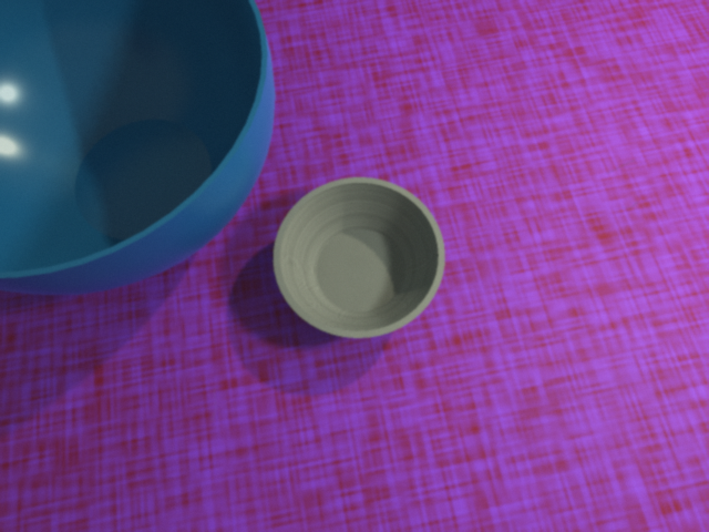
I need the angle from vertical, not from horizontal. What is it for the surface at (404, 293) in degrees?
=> 35 degrees
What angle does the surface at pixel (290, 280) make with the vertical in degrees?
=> 29 degrees
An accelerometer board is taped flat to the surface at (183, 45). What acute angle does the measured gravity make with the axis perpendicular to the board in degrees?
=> 55 degrees
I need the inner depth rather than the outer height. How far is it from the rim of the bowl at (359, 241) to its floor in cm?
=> 2.9 centimetres
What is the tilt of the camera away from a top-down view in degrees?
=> 20 degrees
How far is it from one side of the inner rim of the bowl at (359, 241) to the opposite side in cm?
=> 9.0 centimetres
